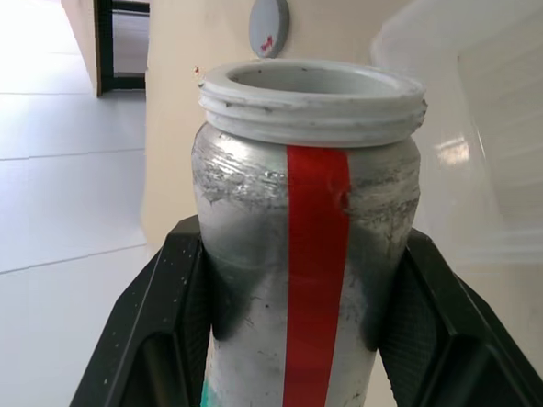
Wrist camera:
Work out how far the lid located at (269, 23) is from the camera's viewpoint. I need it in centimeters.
approx. 34.9 cm
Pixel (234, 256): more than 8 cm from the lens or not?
no
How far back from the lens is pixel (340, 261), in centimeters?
approx. 6.2 cm
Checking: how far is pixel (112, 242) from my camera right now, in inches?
approx. 31.8 in
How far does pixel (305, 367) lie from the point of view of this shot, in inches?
approx. 2.9 in
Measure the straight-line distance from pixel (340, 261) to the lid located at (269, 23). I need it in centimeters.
approx. 34.1 cm
